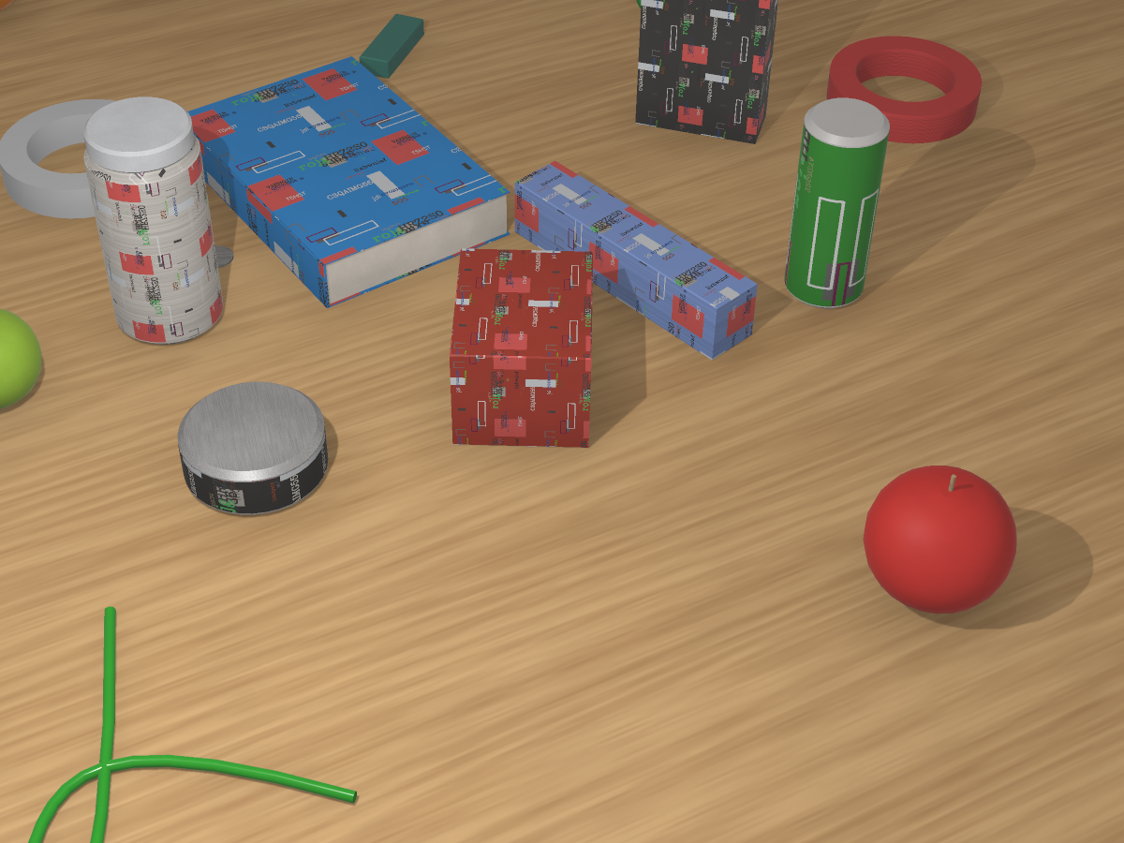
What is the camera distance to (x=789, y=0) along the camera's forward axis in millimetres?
1475

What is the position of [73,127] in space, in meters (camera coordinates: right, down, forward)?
(-0.357, -0.215, 1.295)

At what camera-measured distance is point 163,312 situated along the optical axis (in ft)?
3.648

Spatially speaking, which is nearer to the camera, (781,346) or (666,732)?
(666,732)

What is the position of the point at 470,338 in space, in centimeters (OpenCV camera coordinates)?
(-5.3, -4.8, 103.5)

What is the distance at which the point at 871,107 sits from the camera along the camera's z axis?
1109 millimetres

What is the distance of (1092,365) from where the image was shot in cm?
113.5

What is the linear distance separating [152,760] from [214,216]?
0.471 meters

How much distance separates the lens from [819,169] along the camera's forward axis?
110.2 cm

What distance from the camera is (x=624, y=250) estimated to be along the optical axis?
1.147 metres

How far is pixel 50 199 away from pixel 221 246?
12.7 cm

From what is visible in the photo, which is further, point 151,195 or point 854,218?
point 854,218

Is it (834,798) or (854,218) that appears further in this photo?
(854,218)

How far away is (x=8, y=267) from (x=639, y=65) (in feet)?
1.540

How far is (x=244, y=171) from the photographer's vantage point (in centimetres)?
121.8

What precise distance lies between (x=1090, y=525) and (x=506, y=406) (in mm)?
348

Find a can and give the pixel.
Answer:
[253,448]

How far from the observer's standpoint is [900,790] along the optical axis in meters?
0.890
